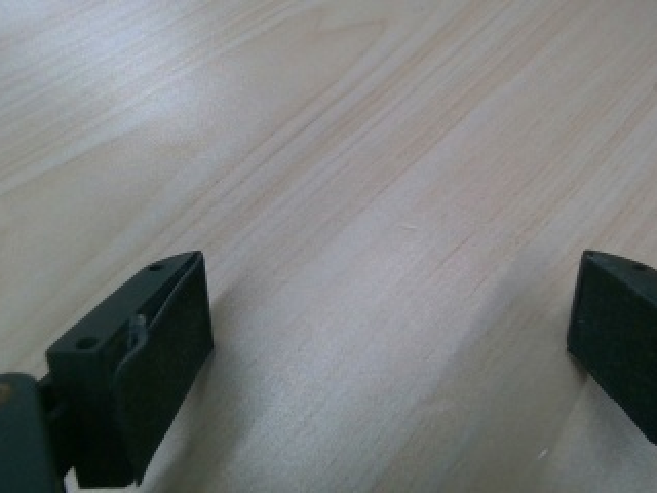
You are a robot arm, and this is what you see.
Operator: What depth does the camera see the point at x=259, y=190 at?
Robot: 5.0 inches
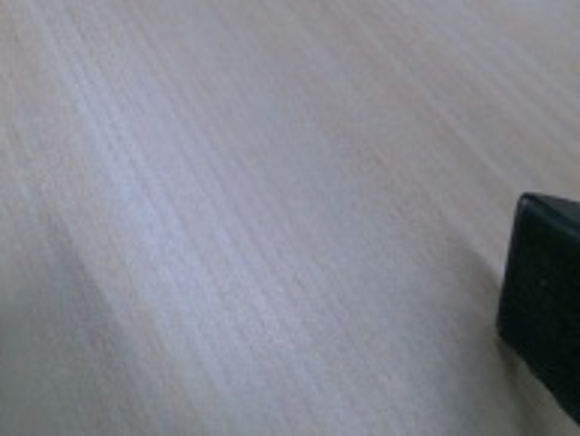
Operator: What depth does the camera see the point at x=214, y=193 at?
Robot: 4.5 inches
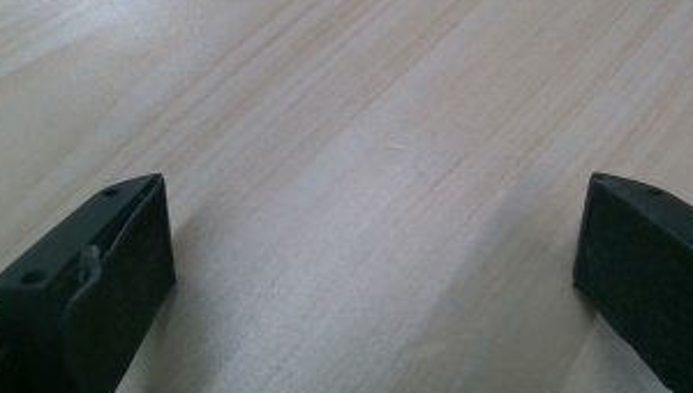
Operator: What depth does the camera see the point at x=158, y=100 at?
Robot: 4.8 inches
